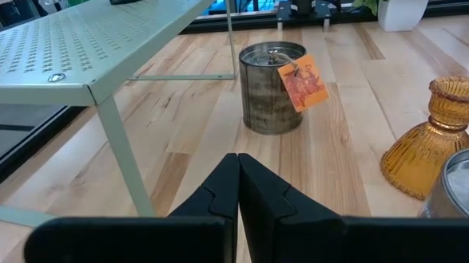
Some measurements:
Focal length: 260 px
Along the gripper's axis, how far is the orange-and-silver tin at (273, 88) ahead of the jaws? 176 mm
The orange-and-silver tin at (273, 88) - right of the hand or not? yes
